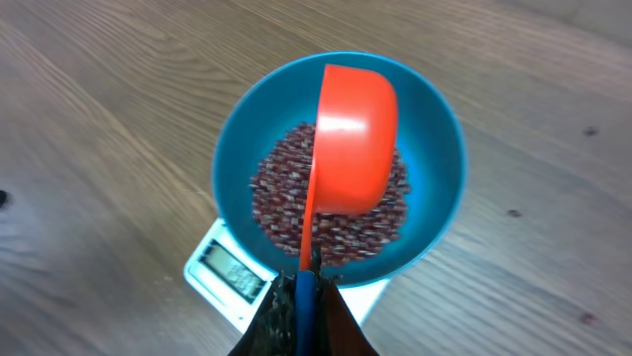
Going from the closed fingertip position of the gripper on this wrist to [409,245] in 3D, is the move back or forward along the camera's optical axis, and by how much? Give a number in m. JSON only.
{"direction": "forward", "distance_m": 0.123}

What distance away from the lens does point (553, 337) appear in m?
0.24

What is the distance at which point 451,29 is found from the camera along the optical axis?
360mm

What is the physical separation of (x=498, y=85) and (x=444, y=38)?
0.266 ft

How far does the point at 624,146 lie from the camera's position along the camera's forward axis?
0.940 feet

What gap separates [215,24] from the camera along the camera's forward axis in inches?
16.60

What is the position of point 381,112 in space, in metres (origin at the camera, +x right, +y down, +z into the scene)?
(0.028, -0.026, 0.129)

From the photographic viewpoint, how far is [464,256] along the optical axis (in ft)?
0.90

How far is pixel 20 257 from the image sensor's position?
1.132 feet

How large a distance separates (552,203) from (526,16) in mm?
214

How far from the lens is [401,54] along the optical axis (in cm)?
35.9

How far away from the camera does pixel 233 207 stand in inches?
9.08

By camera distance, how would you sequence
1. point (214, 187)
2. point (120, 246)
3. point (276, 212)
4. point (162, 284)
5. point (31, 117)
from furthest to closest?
point (31, 117)
point (120, 246)
point (162, 284)
point (276, 212)
point (214, 187)

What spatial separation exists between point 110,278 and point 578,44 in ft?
1.76

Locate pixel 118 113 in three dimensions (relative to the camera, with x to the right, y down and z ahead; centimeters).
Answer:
(-24.2, -7.8, 39.4)

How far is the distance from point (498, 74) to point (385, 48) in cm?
12.2

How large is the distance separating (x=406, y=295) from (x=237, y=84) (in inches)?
11.42

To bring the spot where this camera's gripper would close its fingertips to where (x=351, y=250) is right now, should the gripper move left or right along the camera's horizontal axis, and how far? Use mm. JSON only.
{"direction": "right", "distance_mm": 28}

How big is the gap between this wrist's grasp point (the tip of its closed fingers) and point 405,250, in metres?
0.14

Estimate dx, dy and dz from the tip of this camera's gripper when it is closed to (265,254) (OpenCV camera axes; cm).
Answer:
(-3.2, 1.8, 12.0)

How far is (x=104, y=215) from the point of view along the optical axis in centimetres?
34.6

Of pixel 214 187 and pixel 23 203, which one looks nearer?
pixel 214 187

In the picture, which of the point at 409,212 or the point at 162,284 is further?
the point at 162,284

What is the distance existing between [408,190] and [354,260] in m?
0.07

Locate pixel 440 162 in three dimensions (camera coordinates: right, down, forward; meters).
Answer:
(0.090, -0.010, 0.225)

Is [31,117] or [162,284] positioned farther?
[31,117]

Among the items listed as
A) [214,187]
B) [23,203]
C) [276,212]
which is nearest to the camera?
[214,187]
